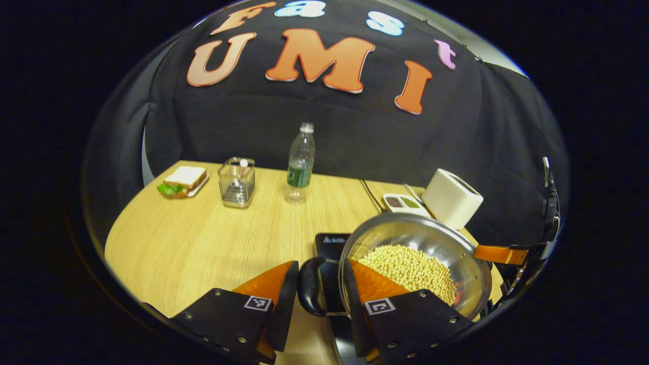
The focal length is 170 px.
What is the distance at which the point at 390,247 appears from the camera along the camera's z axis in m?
0.249

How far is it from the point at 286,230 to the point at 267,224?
0.048 meters

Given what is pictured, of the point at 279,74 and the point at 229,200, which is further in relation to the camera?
the point at 279,74

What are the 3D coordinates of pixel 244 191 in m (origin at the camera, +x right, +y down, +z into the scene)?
(-0.194, 0.016, 0.360)

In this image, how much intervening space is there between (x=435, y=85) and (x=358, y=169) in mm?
643

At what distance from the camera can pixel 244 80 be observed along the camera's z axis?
422 millimetres

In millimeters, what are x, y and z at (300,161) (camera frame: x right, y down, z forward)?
(-54, -62, 372)

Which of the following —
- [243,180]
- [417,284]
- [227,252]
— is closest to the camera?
[417,284]

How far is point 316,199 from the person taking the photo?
45.9 cm

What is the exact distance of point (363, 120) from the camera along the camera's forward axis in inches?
22.85

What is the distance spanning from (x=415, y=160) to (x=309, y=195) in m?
0.580

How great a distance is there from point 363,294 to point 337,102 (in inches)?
24.59

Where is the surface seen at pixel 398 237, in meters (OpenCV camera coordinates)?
(0.135, 0.107, 0.257)

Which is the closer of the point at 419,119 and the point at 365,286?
the point at 365,286

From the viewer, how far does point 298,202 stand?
0.424 metres

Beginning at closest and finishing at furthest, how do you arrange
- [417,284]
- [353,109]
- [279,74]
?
[417,284]
[279,74]
[353,109]

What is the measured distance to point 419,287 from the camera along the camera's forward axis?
169mm

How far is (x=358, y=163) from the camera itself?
684 millimetres

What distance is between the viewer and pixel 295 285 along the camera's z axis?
0.104m

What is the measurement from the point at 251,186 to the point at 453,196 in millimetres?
615

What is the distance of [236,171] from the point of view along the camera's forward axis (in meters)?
0.375

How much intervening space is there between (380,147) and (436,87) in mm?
493

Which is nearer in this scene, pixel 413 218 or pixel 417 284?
pixel 417 284
